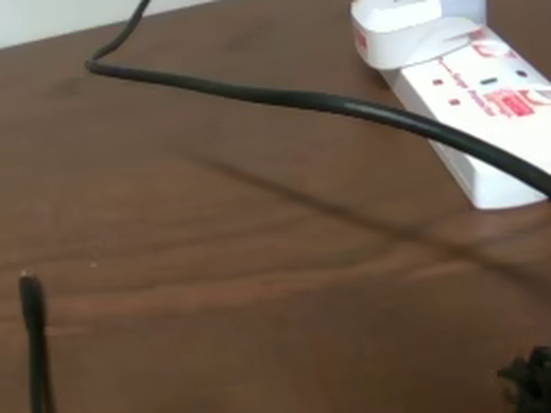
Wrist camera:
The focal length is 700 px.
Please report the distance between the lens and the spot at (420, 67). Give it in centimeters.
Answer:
Approx. 40.8 centimeters
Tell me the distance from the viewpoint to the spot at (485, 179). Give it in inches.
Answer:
Approx. 13.4 inches
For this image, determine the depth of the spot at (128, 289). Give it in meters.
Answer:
Approx. 0.333 meters
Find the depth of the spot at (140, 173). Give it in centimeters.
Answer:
Approx. 40.7 centimeters
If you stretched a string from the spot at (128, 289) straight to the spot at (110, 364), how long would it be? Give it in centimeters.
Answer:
Approx. 4.5 centimeters
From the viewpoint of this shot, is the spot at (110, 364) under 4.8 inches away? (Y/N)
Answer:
N
